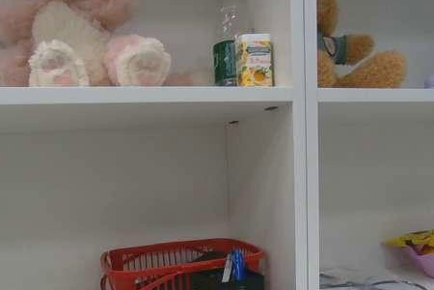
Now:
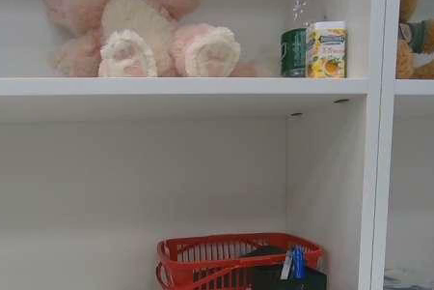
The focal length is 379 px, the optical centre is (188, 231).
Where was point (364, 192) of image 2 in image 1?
[295, 195]
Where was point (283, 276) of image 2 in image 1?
[224, 280]
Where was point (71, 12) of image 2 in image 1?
[0, 21]
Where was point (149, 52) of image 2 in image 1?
[80, 62]
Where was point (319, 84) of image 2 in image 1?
[249, 92]
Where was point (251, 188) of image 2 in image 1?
[194, 195]
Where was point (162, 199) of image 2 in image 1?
[105, 209]
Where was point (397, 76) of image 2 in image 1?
[320, 85]
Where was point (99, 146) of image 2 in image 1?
[37, 158]
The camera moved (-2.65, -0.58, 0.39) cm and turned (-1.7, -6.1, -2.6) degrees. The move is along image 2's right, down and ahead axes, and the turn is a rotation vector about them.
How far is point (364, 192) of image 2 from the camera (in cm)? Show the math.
Same point in image 1: (295, 195)
Lens distortion: small
Without the rotation = (295, 195) rotated by (1.7, 6.1, 2.6) degrees = (342, 188)
Disparity in x = 342 - 364 = -22 px
Pixels from centre = 342 - 188 = 154 px
Depth = (focal length × move right - pixels from centre × move ahead) / disparity = (379 × (-2.65) - 154 × 0.39) / (-22) = (-1004.35 - 60.06) / (-22) = -1064.41 / (-22) = 48.4 cm
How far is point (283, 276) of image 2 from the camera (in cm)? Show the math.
Same point in image 1: (224, 280)
Lens distortion: small
Without the rotation = (224, 280) rotated by (1.7, 6.1, 2.6) degrees = (263, 272)
Disparity in x = 263 - 283 = -20 px
Pixels from centre = 263 - 188 = 75 px
Depth = (focal length × move right - pixels from centre × move ahead) / disparity = (379 × (-2.65) - 75 × 0.39) / (-20) = (-1004.35 - 29.25) / (-20) = -1033.6 / (-20) = 51.7 cm
